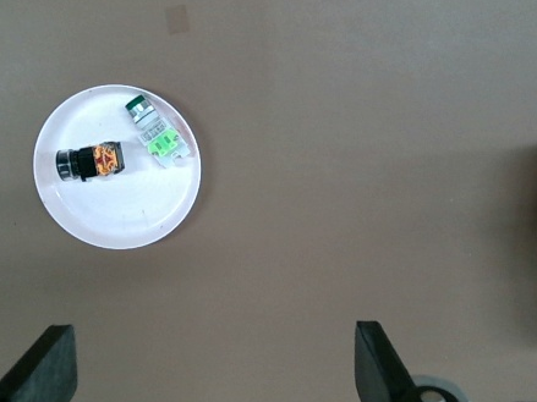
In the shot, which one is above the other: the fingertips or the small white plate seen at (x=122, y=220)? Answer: The small white plate seen at (x=122, y=220)
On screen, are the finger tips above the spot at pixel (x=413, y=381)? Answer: Yes
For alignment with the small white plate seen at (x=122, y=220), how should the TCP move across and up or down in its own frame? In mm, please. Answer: Left by 136 mm; down by 48 mm
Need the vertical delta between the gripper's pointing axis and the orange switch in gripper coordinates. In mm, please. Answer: Up by 24 mm
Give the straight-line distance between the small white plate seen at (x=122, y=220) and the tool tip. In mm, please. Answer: 408 mm
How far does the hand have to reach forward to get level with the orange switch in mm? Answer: 350 mm
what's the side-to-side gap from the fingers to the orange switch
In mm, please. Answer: Left by 159 mm
